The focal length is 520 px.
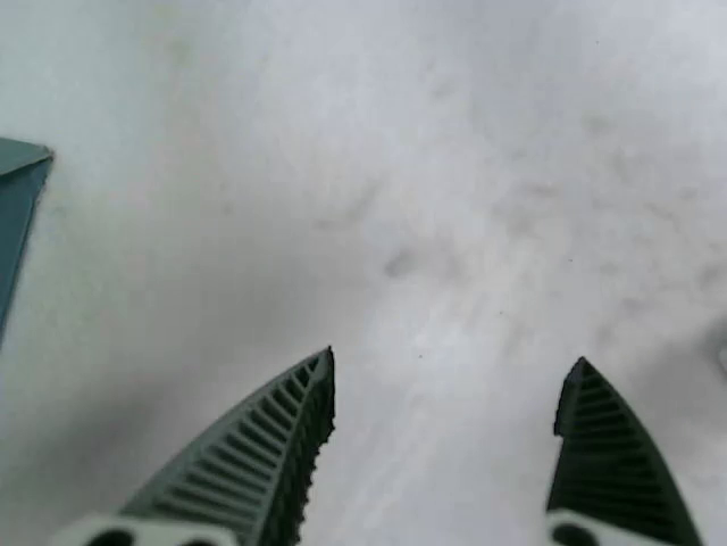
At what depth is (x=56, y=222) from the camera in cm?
15.6

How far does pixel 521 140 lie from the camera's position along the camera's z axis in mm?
153

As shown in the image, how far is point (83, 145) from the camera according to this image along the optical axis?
157 mm

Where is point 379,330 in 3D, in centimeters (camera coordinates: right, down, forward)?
(0.8, 1.8, 15.1)

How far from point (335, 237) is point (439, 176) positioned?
35 millimetres

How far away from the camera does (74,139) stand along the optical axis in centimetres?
15.7

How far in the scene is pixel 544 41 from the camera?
0.508ft

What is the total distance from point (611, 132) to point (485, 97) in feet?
0.125

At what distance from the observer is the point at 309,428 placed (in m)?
0.104

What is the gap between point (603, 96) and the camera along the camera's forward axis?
15.3 cm

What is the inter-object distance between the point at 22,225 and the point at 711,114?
0.207m

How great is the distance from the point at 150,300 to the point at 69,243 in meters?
0.030

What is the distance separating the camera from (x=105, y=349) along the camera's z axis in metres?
0.153

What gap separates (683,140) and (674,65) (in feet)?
0.075

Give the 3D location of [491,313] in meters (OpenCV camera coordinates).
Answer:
(0.040, 0.013, 0.150)

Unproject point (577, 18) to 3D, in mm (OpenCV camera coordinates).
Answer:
(67, -74, 155)

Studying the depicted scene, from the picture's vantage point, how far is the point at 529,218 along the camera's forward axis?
0.151 meters

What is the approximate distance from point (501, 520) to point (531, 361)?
0.045 meters
